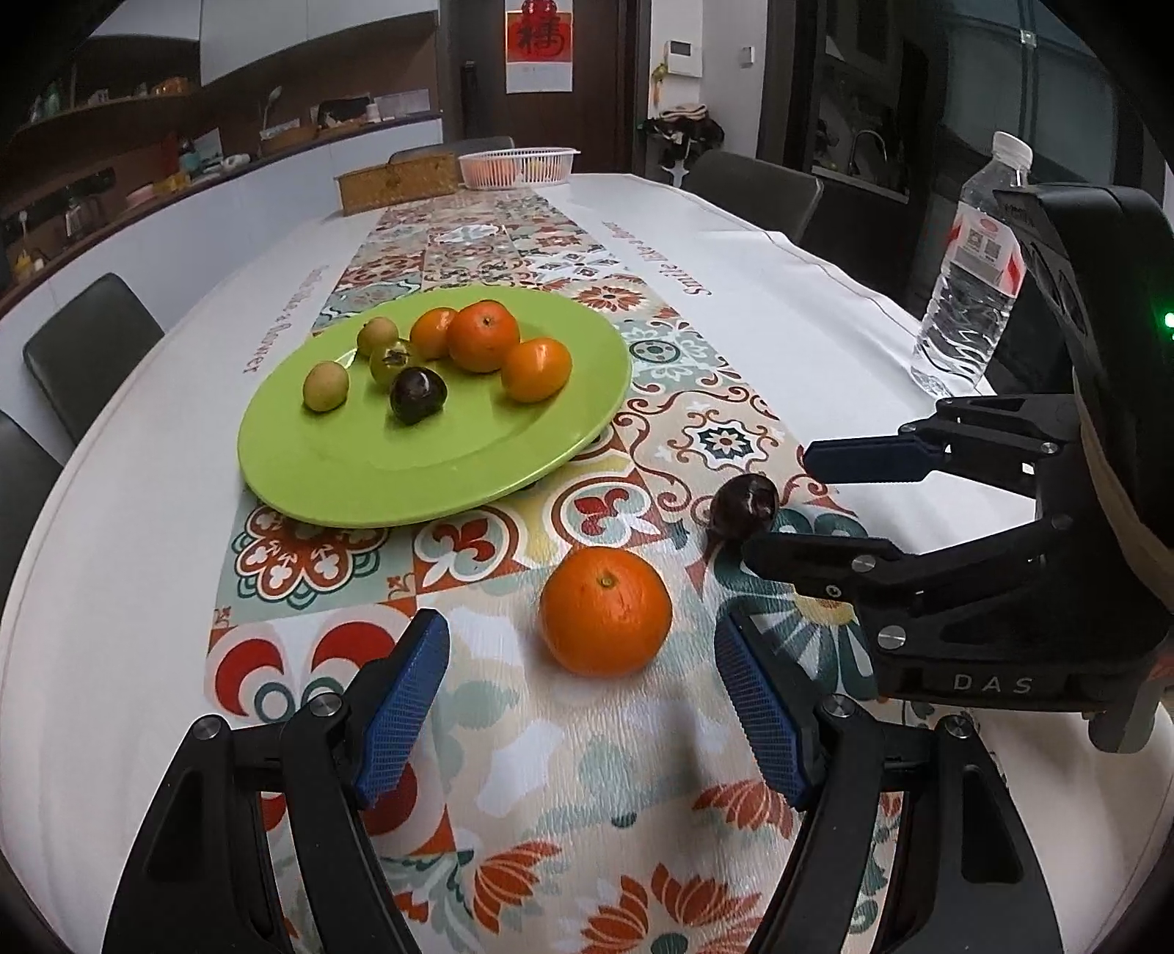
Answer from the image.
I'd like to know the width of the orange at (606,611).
That'd be about 3.9 centimeters.
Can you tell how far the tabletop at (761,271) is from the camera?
Around 40.7 centimeters.
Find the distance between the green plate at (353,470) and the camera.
The depth is 18.7 centimeters.
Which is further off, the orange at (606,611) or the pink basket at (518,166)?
The pink basket, I'd say.
